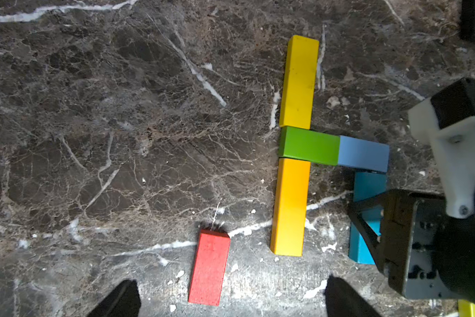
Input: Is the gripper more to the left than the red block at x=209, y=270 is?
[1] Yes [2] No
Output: [2] No
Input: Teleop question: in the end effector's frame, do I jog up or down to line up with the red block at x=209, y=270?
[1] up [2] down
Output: [2] down
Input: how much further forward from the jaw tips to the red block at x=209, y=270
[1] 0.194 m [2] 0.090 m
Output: [2] 0.090 m
